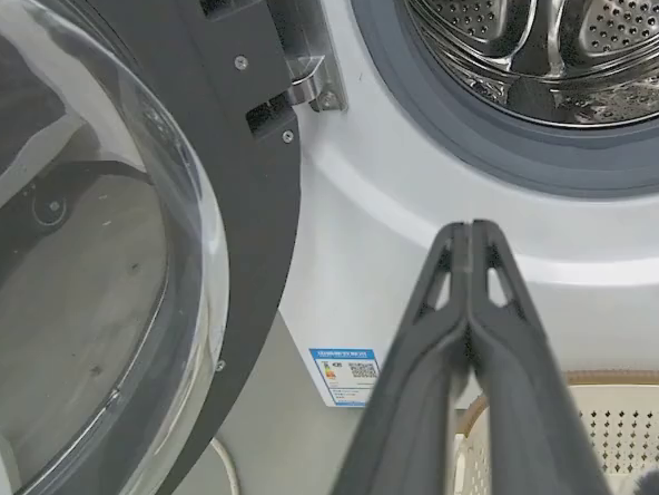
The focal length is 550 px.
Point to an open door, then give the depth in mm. (6,232), 295 millimeters
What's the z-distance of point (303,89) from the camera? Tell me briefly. The camera is separated from point (303,89) by 365 millimeters.
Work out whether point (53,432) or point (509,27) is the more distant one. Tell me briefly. Depth comparison of point (53,432) and point (509,27): the farther is point (509,27).
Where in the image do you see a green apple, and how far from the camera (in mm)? The camera can't see the green apple from here.
